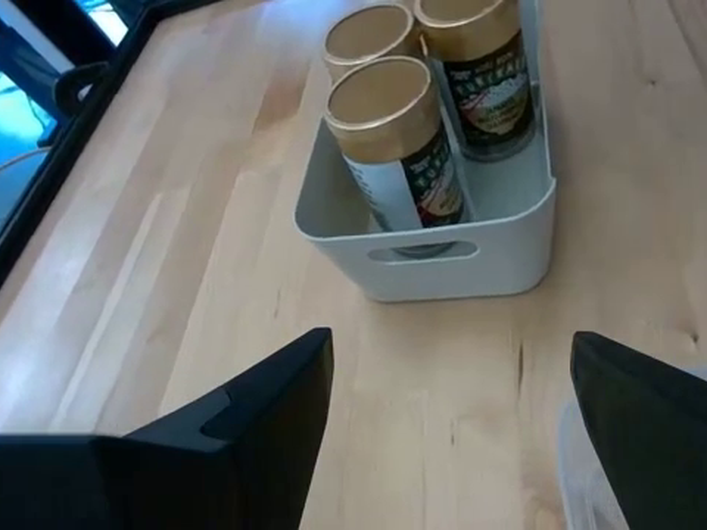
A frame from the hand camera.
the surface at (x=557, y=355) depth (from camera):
250 mm
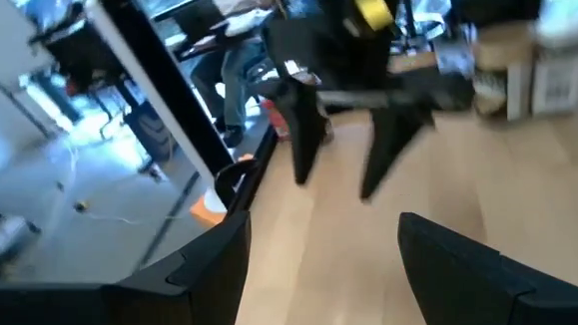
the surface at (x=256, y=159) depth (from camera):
520 mm
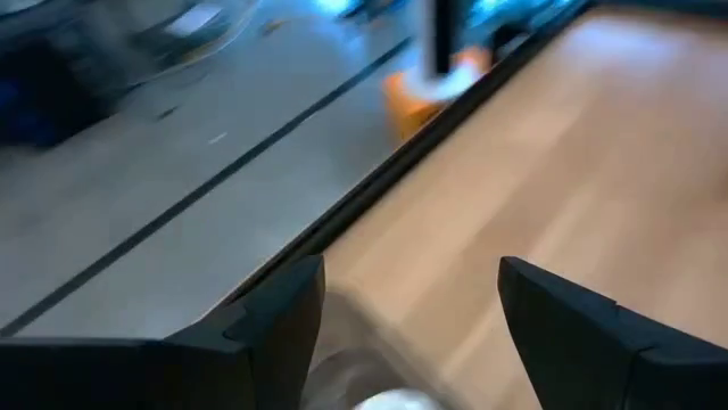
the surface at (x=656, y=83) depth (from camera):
435 mm
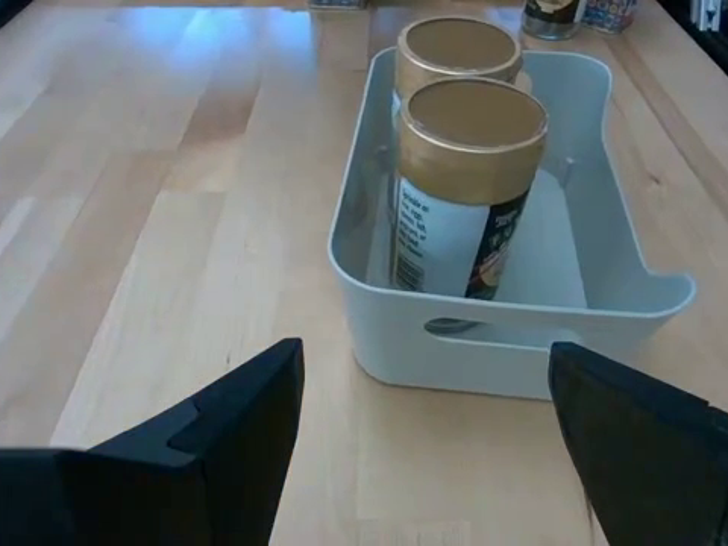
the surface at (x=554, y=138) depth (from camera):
325 mm
